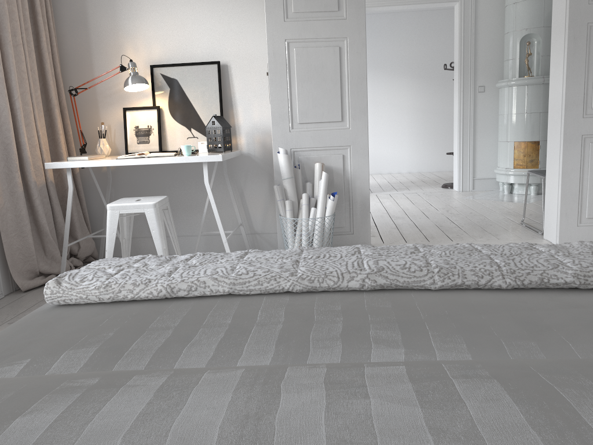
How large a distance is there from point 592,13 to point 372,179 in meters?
5.36

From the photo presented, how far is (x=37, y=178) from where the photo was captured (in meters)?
3.28

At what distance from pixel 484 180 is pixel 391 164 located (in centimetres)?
291

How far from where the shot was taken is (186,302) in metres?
1.12

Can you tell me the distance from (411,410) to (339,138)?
3.11 meters

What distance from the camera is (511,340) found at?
2.78 feet

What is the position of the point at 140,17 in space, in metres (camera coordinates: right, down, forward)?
(-1.09, -1.42, 3.57)

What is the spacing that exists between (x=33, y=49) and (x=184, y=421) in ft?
11.3

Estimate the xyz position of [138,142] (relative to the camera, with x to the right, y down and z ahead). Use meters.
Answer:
(-1.11, -0.55, 3.61)

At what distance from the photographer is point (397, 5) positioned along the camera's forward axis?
6293mm

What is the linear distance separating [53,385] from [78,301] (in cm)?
49

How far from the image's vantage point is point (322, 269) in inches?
44.4

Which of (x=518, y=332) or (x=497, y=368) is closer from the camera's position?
(x=497, y=368)

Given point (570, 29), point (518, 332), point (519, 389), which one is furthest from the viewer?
point (570, 29)

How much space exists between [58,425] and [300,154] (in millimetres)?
3068

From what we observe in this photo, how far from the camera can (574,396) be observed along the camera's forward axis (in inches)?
22.1

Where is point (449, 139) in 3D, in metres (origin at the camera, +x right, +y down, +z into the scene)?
(2.74, -1.46, 9.23)

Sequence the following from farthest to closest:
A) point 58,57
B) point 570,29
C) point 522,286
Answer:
point 58,57, point 570,29, point 522,286

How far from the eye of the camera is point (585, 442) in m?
0.48

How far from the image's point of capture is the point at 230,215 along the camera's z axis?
3785mm

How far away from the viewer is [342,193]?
11.9 ft
